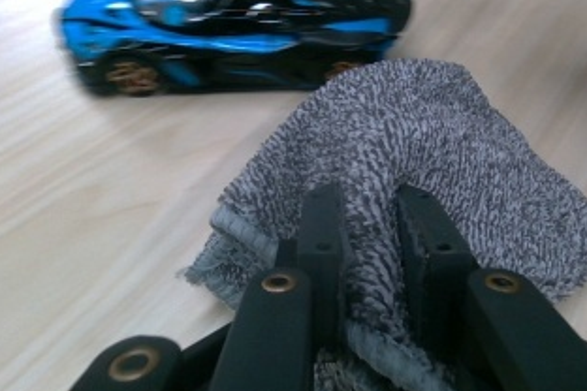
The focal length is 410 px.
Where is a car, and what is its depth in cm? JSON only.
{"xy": [230, 23], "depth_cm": 16.6}
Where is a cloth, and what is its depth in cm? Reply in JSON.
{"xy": [435, 138], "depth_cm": 10.0}
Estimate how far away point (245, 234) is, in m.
0.10
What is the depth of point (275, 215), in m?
0.10
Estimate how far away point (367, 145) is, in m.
0.09
